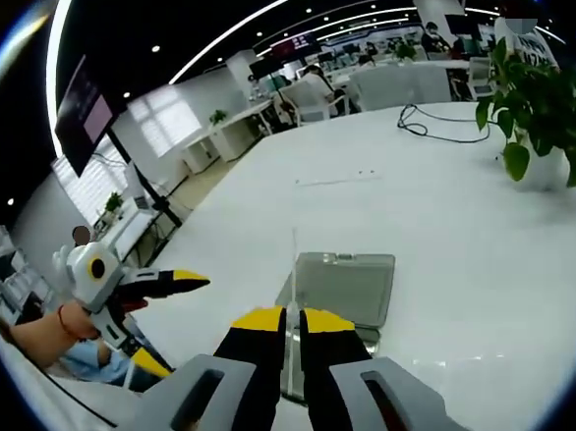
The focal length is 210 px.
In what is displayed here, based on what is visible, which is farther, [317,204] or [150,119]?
[150,119]

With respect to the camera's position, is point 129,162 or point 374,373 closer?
point 374,373

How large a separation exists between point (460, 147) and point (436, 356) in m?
0.540

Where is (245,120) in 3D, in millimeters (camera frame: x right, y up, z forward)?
(-886, 1960, 3908)

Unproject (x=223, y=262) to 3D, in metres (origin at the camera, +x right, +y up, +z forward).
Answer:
(-0.161, -0.117, 0.493)

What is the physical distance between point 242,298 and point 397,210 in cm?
35.6

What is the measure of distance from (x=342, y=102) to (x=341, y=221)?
193.7cm

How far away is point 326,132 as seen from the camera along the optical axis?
880 mm

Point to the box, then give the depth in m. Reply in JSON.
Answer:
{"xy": [346, 285], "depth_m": 0.289}

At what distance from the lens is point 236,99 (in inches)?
229.76

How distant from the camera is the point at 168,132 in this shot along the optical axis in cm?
430.2

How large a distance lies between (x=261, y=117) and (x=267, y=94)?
22.41 inches

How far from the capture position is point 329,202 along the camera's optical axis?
49.0 centimetres

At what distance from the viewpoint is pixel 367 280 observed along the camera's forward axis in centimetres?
27.9

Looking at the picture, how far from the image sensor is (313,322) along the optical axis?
9.0 cm

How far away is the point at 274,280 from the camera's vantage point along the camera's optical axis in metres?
0.385

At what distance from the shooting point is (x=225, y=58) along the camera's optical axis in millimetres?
4637

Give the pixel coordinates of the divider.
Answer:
(293, 311)

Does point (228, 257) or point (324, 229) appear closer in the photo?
point (324, 229)
